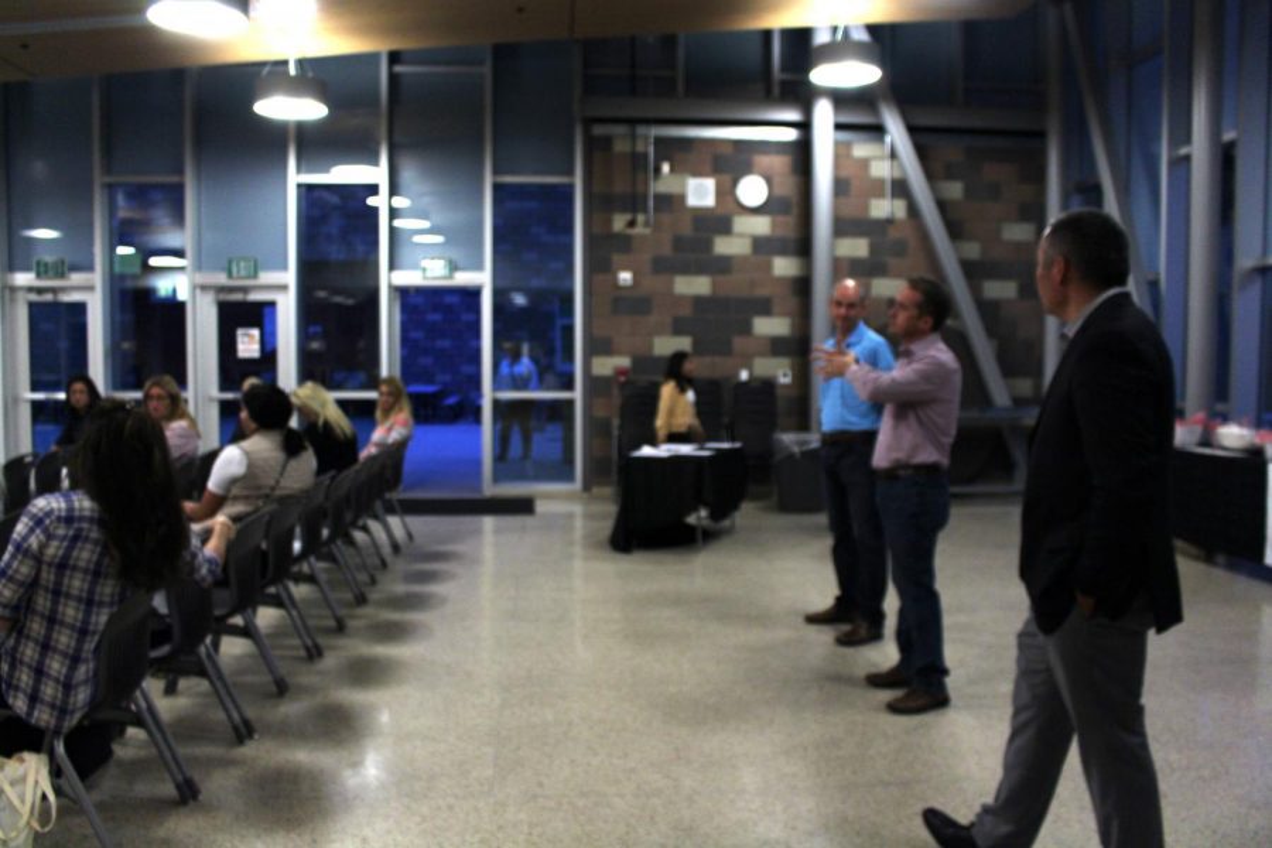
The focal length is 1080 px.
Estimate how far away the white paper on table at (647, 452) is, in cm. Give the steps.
Edge pixels: (630, 452), (671, 452)
Physical size ≈ 28.9 cm
Size in pixels = 671 − 630 = 41 px
Depth = focal length × physical size / size in pixels = 1080 × 28.9 / 41 = 761.3 cm
